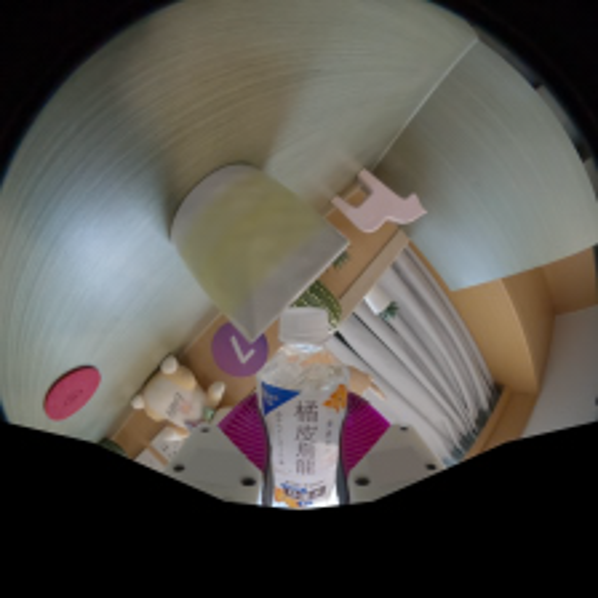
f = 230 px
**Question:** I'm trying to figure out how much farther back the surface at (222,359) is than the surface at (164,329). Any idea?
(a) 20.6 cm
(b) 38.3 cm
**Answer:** a

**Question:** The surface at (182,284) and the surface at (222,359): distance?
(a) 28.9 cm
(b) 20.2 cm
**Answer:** a

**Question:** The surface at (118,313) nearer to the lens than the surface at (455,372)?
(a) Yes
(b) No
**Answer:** a

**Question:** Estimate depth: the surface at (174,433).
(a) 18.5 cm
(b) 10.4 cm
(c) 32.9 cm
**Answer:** c

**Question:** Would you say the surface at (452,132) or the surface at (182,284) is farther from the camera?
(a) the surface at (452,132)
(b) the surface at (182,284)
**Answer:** a

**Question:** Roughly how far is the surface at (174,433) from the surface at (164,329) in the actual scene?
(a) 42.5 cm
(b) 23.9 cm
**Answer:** b

